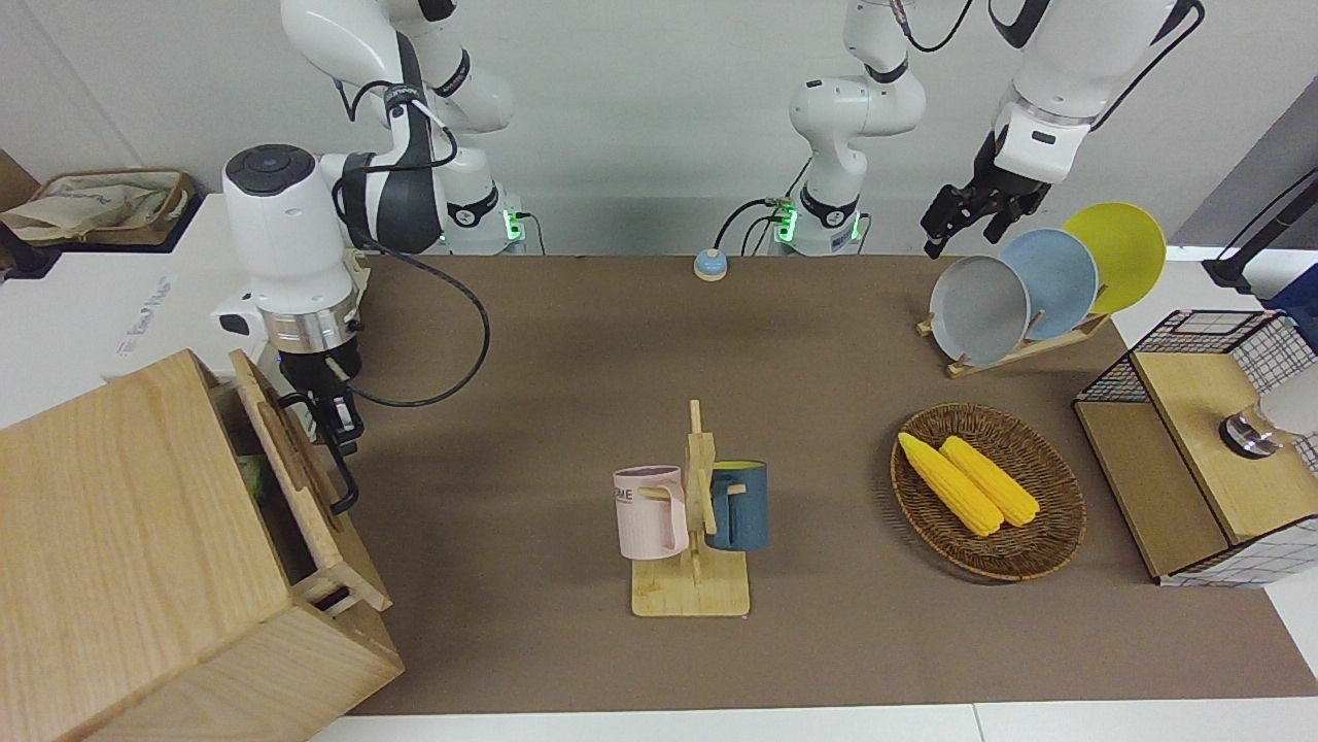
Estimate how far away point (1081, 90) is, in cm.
57.9
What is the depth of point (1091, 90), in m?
0.578
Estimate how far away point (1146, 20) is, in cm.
52.3
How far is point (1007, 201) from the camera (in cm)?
72.3
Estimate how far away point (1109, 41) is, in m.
0.539
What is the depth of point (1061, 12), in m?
0.556
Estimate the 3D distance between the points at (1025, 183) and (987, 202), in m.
0.048
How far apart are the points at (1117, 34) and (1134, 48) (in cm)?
2.4
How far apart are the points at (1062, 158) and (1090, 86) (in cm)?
6.3
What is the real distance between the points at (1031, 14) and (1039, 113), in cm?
8.9
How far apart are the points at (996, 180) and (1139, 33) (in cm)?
17.3
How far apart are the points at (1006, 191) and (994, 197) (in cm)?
3.3
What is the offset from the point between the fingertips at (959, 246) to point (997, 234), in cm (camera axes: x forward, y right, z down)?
-0.6, 4.5, -1.4
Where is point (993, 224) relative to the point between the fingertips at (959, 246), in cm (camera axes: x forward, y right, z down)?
-0.6, 4.0, -2.7
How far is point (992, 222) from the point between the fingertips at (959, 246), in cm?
5.0
